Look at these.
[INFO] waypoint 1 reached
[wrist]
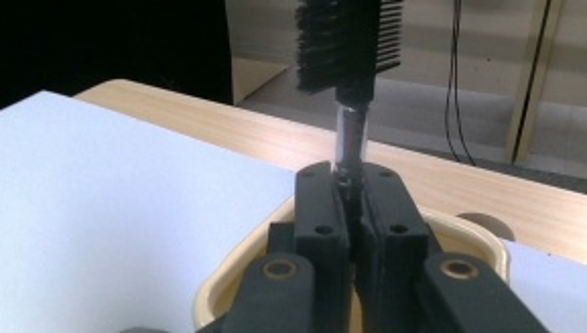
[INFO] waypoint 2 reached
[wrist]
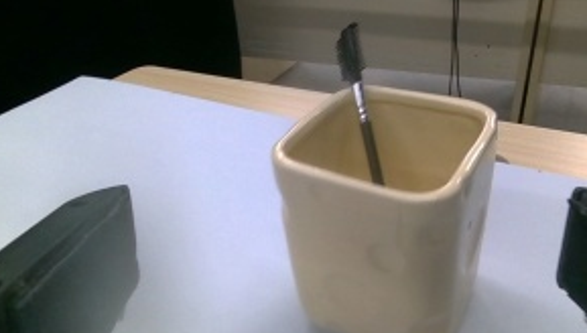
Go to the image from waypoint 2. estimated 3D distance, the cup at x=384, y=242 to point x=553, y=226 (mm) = 173
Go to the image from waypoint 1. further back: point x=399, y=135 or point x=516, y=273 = point x=399, y=135
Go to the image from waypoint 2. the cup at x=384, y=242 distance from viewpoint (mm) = 168
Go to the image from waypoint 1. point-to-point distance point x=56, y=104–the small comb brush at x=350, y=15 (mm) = 540
